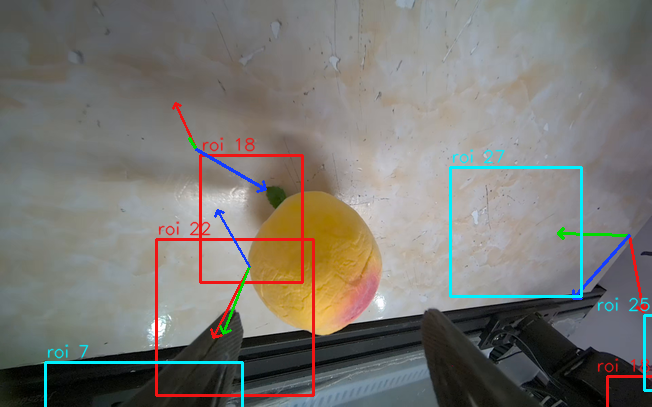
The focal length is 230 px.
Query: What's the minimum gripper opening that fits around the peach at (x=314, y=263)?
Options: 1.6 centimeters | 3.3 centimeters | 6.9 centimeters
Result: 6.9 centimeters
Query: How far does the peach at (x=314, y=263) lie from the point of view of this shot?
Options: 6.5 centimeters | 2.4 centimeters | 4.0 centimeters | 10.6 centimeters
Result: 10.6 centimeters
